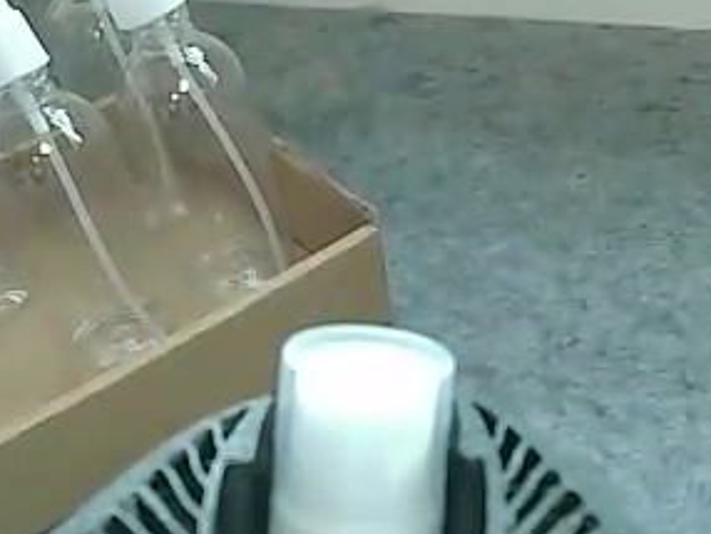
Operator: Guess how far pixel (525, 26) is from the lens.
A) 1082 mm
B) 510 mm
C) 114 mm
D) 241 mm
Robot: B
Operator: Compare pixel (486, 229) with pixel (65, 493): which one is closer to the camera?
A) pixel (486, 229)
B) pixel (65, 493)
Robot: B
Operator: Which of pixel (95, 428) or pixel (540, 232) is the shorter distance from the camera?
A) pixel (540, 232)
B) pixel (95, 428)
Robot: B
Operator: What is the depth value of pixel (18, 185)?
A) 335 mm
B) 703 mm
C) 1474 mm
Robot: A
Operator: Tell me the distance from the viewpoint to pixel (229, 68).
A) 1782 mm
B) 604 mm
C) 1037 mm
D) 352 mm
Robot: D
